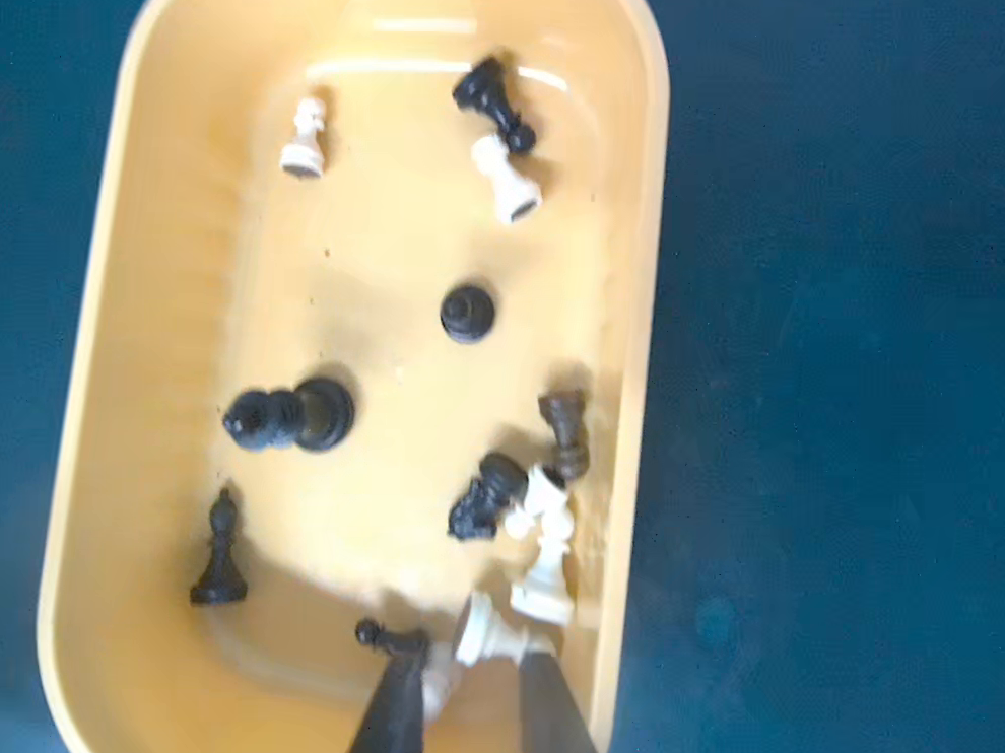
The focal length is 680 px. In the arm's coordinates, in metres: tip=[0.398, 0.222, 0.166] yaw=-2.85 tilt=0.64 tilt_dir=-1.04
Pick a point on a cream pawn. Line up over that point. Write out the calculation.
Cream pawn: at (489, 631)
Where the gripper would land: (523, 540)
Gap right in the picture ~ -0.011 m
Gap up in the picture ~ -0.026 m
Picture right, in the arm's axes = (cos(yaw), sin(yaw)) = (cos(-2.85), sin(-2.85)) = (-0.958, -0.287)
Picture up, in the arm's axes = (-sin(yaw), cos(yaw)) = (0.287, -0.958)
Move = gap right * picture right + gap up * picture up = -0.011 * (-0.958, -0.287) + (-0.026) * (0.287, -0.958) = (0.003, 0.028) m
Goal = tip + move = (0.398, 0.222) + (0.003, 0.028) = (0.401, 0.250) m
Length of the move = sqrt(0.003**2 + 0.028**2) = 0.028 m
Lined up to begin with (within 0.02 m)? 0.028 >= 0.02, so no
